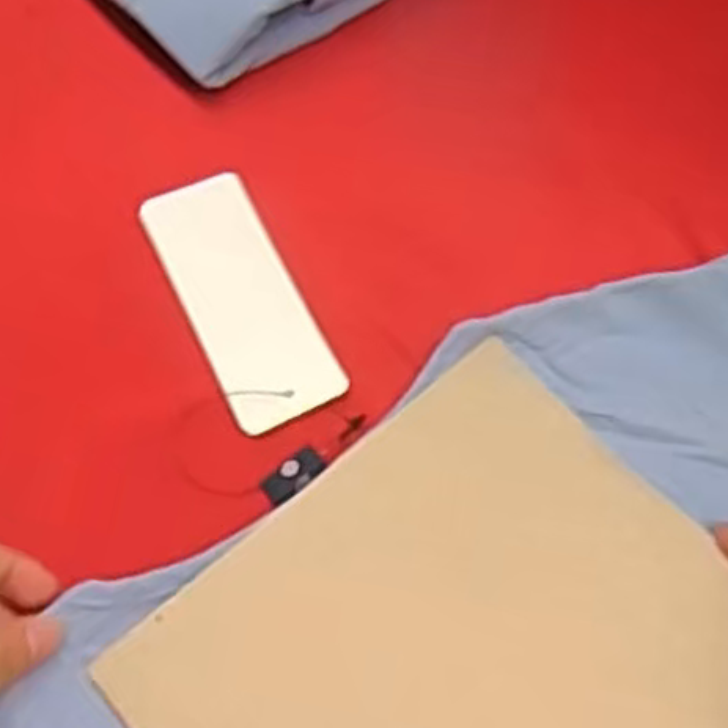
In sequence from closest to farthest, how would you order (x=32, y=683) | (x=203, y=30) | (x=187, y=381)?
(x=32, y=683) < (x=187, y=381) < (x=203, y=30)

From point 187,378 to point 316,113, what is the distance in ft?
0.485

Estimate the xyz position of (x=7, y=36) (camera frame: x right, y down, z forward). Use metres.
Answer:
(-0.171, -0.156, 0.519)

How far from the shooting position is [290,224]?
0.492 m

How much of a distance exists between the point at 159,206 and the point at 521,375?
17.5 centimetres

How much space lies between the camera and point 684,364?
459mm

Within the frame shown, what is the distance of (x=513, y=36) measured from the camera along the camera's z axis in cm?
56.1

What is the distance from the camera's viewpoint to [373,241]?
49.5cm

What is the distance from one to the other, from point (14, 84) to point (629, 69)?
303 millimetres

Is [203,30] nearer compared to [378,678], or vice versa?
[378,678]

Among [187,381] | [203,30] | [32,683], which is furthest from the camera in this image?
[203,30]

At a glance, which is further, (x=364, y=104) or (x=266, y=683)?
(x=364, y=104)

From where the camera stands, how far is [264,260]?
481 millimetres

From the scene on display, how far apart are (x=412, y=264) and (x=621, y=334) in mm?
94

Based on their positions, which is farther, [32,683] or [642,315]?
[642,315]

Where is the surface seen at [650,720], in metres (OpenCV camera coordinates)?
(0.095, 0.117, 0.385)

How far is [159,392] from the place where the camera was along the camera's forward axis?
45.6 cm

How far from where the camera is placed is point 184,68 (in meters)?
0.505

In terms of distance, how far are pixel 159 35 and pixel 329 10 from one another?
0.085 meters

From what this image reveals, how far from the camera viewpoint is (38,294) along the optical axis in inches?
18.93

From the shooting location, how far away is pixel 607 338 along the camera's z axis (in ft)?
1.526

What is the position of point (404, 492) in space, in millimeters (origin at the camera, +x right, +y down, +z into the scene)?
(15, 49, 433)

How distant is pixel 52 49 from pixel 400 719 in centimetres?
33.7
